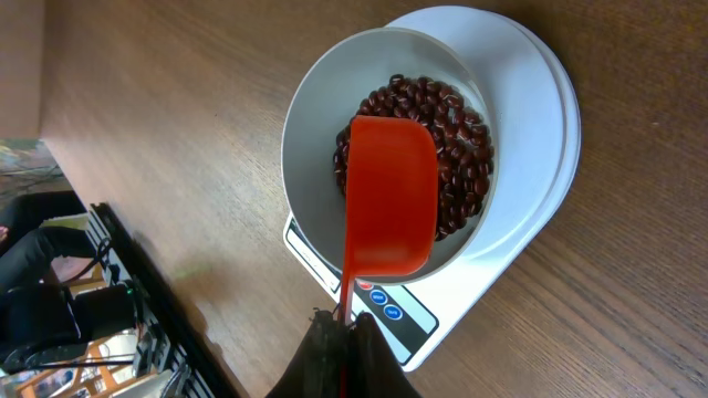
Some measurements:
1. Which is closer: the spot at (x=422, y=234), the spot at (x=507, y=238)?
the spot at (x=422, y=234)
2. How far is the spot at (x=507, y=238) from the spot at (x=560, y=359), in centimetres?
8.8 centimeters
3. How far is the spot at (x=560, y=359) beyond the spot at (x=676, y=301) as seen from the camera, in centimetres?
3.3 centimeters
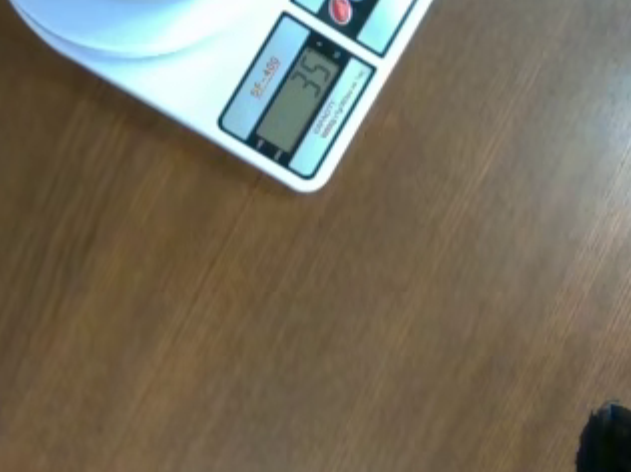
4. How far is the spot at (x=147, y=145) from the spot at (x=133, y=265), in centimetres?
6.4 centimeters
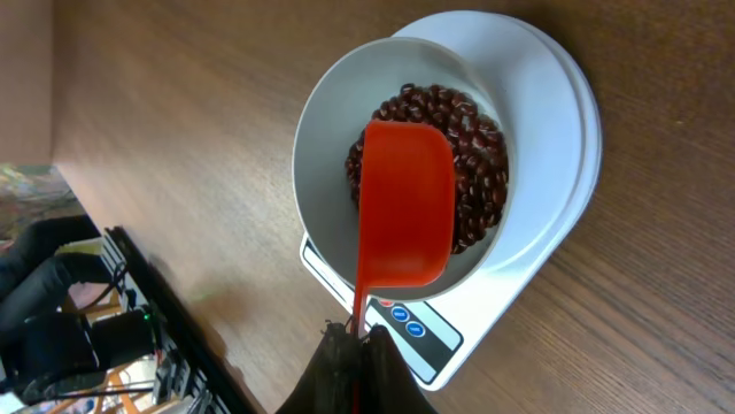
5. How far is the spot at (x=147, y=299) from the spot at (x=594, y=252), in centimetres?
52.8 centimeters
